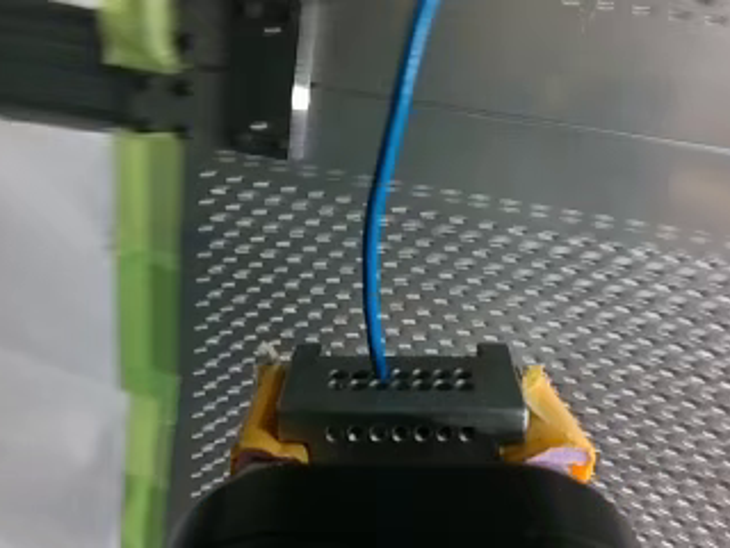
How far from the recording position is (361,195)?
1.535 feet

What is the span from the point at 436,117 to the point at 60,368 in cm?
37.8

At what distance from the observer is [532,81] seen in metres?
0.42

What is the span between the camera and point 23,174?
0.53m

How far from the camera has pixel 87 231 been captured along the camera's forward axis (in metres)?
0.53

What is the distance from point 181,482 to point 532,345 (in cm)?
32.7

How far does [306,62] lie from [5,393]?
0.40 metres

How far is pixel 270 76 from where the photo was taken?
1.484ft

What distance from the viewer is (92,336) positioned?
0.56 metres

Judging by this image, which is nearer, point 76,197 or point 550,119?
point 550,119

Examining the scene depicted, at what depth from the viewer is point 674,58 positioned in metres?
0.40

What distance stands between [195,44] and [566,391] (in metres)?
0.35

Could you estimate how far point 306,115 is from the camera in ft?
1.51

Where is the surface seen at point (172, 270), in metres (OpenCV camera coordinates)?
(-0.145, -0.002, 0.522)

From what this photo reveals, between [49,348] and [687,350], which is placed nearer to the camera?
[687,350]

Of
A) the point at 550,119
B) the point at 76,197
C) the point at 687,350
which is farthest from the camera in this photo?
the point at 76,197

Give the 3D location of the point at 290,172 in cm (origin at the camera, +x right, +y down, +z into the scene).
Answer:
(-5.1, -7.0, 47.5)

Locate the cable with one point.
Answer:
(375, 229)

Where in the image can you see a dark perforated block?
[404,396]
